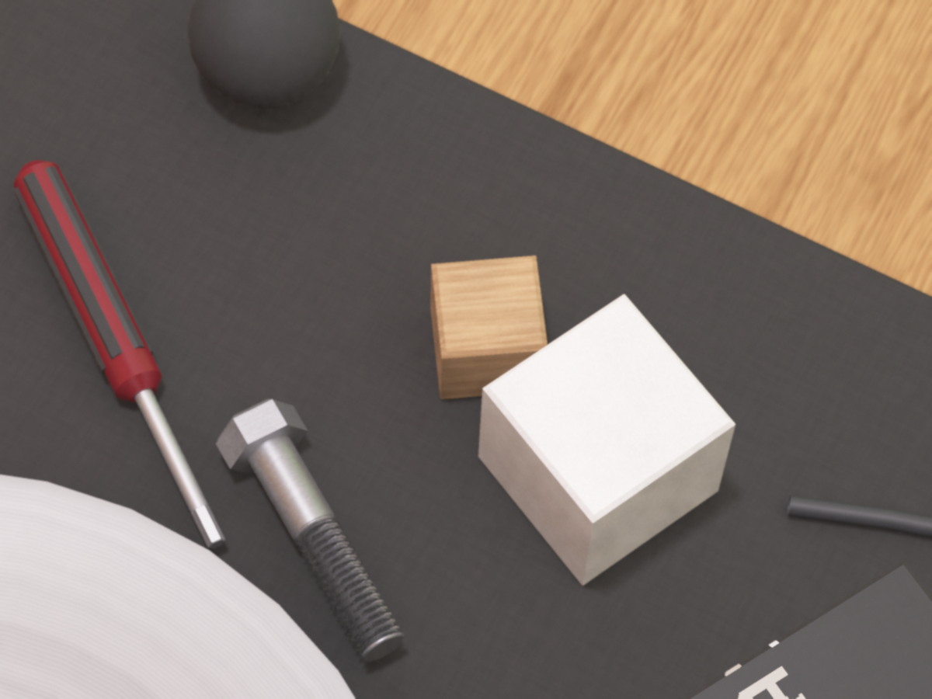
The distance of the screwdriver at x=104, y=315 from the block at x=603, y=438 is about 5.3 inches.
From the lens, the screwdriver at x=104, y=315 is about 27.8 inches away.
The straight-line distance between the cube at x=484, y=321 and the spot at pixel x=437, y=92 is 3.4 inches.
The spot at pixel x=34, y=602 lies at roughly 26.5 inches from the camera.
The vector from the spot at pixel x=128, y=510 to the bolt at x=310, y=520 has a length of 1.7 inches.
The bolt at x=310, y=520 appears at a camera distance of 26.9 inches.
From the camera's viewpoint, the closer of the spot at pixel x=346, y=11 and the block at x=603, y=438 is the block at x=603, y=438.
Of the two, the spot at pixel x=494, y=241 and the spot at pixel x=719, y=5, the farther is the spot at pixel x=719, y=5.
